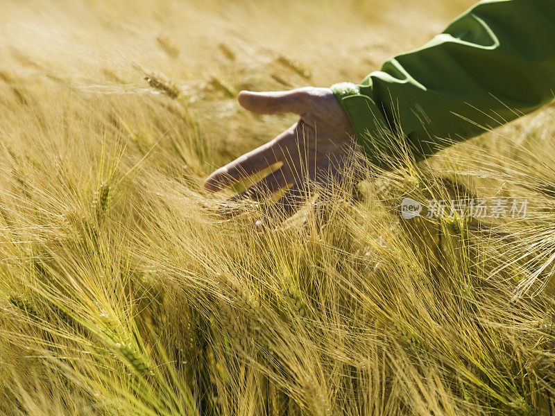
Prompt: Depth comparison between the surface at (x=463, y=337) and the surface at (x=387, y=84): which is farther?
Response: the surface at (x=387, y=84)

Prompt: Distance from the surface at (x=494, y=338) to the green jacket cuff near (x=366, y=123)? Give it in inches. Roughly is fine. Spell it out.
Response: ten inches

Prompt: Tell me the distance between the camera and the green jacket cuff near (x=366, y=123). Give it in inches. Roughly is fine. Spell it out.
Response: twenty-three inches

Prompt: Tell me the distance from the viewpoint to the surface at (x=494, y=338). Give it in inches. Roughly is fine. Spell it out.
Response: seventeen inches

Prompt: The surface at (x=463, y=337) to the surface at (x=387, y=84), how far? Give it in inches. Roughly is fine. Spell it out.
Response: eleven inches

